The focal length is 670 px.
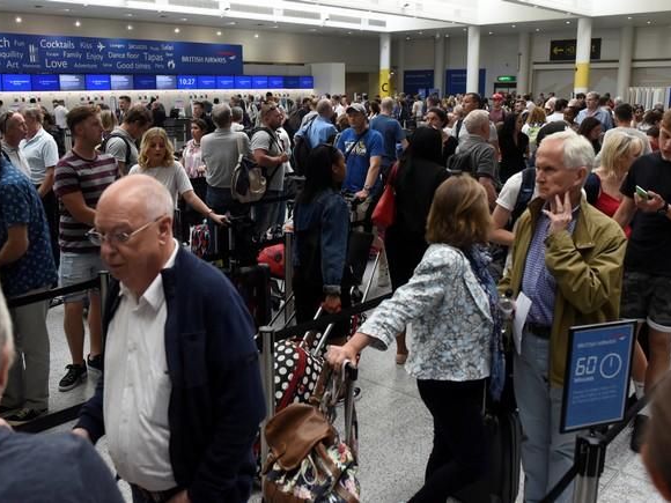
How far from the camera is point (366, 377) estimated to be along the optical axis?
4743 mm

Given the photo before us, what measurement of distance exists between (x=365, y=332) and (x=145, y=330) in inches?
34.2

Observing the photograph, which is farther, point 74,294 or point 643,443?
point 74,294

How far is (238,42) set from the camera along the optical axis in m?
30.6

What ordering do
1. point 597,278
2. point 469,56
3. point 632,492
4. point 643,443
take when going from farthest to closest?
point 469,56 → point 632,492 → point 597,278 → point 643,443

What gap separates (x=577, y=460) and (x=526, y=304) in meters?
0.68

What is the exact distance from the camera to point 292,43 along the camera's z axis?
32.7 metres

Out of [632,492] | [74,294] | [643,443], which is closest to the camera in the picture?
[643,443]

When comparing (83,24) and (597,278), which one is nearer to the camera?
(597,278)

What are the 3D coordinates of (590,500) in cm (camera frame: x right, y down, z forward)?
(81, 79, 214)

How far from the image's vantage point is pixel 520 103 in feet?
52.2

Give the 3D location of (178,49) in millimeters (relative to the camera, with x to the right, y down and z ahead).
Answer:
(-6218, -8029, 26265)

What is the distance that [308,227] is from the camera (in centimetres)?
397

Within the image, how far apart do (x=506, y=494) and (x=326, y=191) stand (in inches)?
76.2

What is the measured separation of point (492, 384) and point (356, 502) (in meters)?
0.73

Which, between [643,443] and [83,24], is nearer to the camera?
[643,443]

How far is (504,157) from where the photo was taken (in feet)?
23.1

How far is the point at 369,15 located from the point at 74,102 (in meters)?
13.7

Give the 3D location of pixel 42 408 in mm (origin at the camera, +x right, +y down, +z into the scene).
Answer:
(-1851, 993, 4154)

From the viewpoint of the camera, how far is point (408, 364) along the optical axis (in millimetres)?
2621

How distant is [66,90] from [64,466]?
2428 cm

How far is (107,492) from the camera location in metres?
1.13

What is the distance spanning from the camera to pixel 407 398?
4.42 metres
